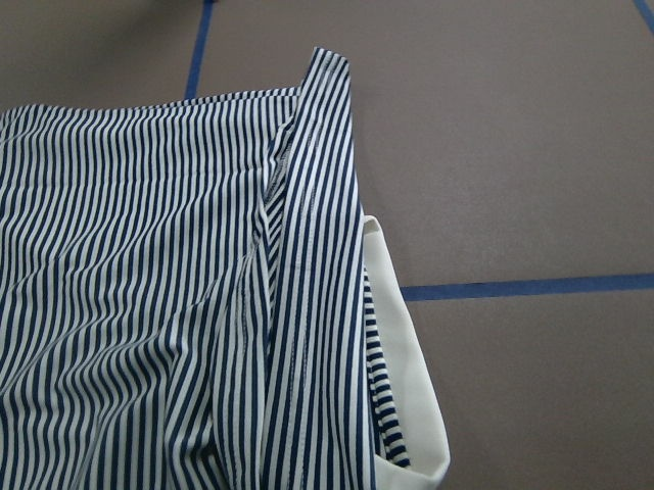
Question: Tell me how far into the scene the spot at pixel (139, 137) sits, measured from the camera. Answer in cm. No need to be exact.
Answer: The range from the camera to the spot at pixel (139, 137) is 37 cm.

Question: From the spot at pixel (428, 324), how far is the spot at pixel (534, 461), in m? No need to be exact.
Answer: The direct distance between the spot at pixel (428, 324) and the spot at pixel (534, 461) works out to 0.09 m.

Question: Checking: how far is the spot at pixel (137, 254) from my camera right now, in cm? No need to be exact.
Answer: The depth of the spot at pixel (137, 254) is 31 cm.

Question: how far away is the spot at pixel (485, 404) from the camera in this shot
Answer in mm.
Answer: From the viewpoint of this photo, the spot at pixel (485, 404) is 250 mm away.

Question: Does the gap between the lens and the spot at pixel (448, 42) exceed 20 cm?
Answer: yes

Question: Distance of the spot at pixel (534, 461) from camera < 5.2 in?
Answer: no

